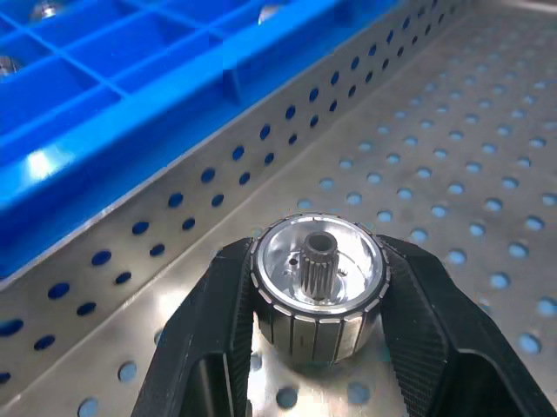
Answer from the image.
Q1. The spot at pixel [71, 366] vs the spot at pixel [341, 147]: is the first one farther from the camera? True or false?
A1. false

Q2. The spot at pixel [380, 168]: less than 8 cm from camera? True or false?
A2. false

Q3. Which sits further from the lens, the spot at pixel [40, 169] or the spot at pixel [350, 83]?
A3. Seen from the camera, of the spot at pixel [350, 83] and the spot at pixel [40, 169] the further one is the spot at pixel [350, 83].

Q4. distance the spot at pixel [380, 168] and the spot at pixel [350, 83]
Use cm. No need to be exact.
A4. As the crow flies, the spot at pixel [380, 168] to the spot at pixel [350, 83] is 5 cm.

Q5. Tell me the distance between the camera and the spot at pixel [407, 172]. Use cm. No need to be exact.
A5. Seen from the camera, the spot at pixel [407, 172] lies at a depth of 17 cm.

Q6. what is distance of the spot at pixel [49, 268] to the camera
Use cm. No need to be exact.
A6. The spot at pixel [49, 268] lies at roughly 10 cm from the camera.

